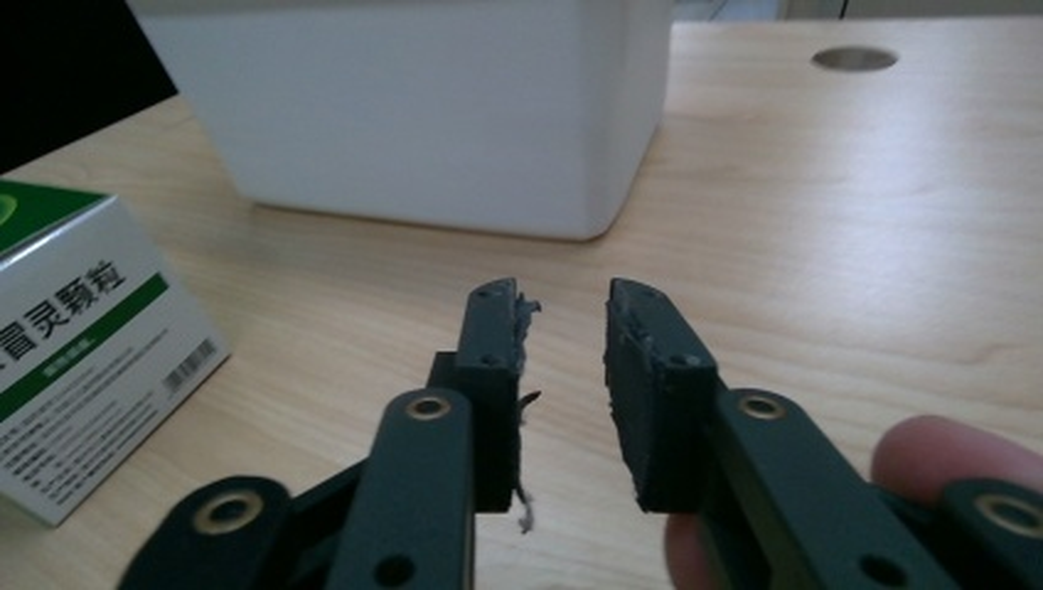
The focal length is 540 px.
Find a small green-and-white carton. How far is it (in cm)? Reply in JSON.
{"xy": [75, 333], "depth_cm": 15.8}
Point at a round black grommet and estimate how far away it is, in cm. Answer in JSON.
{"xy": [854, 60], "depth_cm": 35.4}
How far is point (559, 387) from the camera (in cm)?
17.9
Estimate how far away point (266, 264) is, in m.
0.261
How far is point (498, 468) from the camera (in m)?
0.079
